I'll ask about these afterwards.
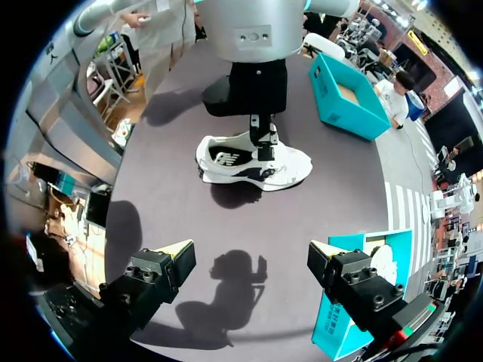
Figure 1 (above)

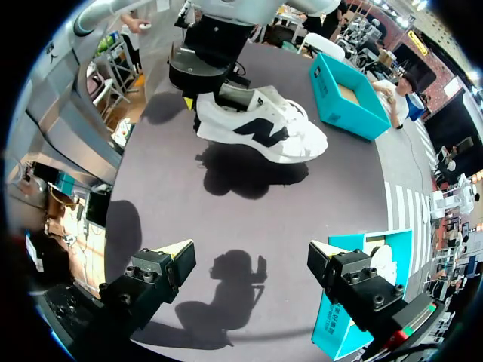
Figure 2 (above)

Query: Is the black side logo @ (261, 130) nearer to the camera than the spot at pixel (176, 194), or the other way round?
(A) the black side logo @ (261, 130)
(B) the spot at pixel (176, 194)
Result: A
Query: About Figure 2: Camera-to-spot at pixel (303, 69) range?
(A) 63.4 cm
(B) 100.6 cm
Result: A
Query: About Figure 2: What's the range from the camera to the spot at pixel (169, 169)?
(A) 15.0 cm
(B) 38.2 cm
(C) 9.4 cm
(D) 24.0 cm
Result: B
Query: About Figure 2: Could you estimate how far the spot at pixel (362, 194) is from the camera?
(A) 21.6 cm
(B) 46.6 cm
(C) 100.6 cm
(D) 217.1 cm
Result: B
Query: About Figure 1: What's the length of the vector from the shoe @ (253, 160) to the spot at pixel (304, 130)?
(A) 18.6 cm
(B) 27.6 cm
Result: B
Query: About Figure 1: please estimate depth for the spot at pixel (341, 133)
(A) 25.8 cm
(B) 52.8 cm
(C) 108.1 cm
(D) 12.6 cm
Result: B
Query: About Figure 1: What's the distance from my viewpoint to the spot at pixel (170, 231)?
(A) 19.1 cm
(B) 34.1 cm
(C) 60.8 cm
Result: B
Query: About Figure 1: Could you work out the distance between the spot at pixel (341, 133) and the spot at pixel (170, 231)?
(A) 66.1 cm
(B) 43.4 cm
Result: A
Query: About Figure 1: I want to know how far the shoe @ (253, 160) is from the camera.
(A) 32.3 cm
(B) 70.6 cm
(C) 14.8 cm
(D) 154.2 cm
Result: A
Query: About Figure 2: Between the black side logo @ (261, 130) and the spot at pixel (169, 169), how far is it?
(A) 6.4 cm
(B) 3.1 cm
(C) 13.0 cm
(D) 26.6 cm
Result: D
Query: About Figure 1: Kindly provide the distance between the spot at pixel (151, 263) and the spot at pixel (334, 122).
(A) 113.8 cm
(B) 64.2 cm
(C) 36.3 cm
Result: B
